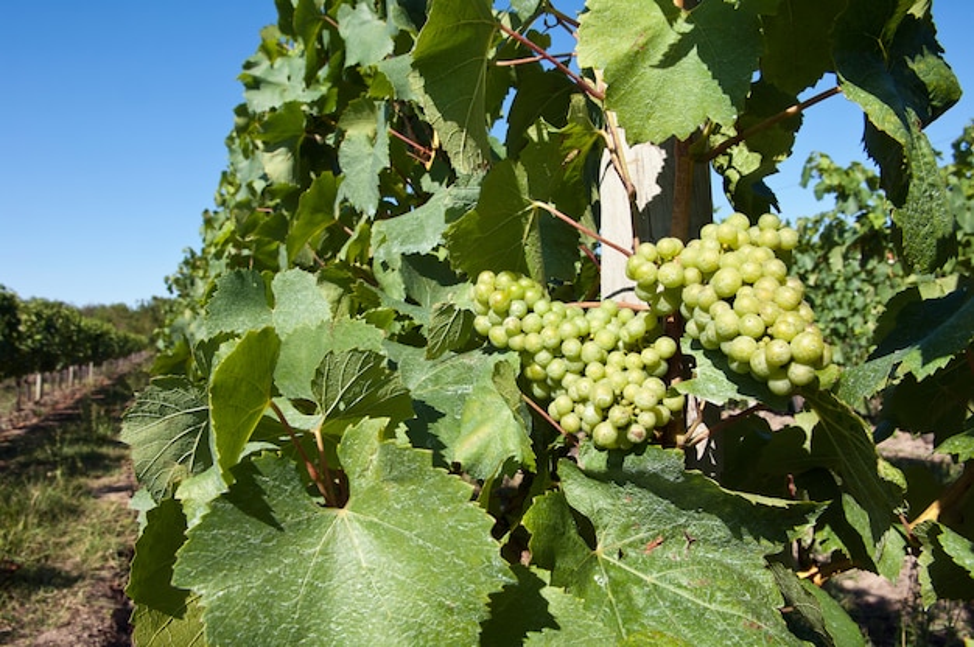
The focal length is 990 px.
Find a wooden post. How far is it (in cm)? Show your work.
Position in the image: (652, 226)
Endpoints: (621, 129), (690, 465)
Apparent size = √((690 − 621)² + (465 − 129)²) = 343 px
True size ≈ 22.1 cm
Depth = focal length × true size / apparent size = 990 × 22.1 / 343 = 63.8 cm
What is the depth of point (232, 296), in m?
0.835
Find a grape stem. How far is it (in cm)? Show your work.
Position in the image: (772, 122)
Endpoints: (705, 159), (840, 87)
Apparent size = √((840 − 705)² + (159 − 87)²) = 153 px
True size ≈ 8.7 cm
Depth = focal length × true size / apparent size = 990 × 8.7 / 153 = 56.3 cm
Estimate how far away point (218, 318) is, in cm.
83.0
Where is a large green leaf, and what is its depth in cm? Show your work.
Position in the image: (856, 462)
Endpoints: (817, 392), (889, 529)
Apparent size = √((889 − 817)² + (529 − 392)²) = 155 px
True size ≈ 8.4 cm
Depth = focal length × true size / apparent size = 990 × 8.4 / 155 = 53.7 cm
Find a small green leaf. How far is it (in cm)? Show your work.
Position in the image: (168, 434)
Endpoints: (159, 500), (175, 377)
Apparent size = √((175 − 159)² + (500 − 377)²) = 124 px
True size ≈ 7.9 cm
Depth = focal length × true size / apparent size = 990 × 7.9 / 124 = 63.1 cm
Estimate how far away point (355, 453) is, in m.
0.527
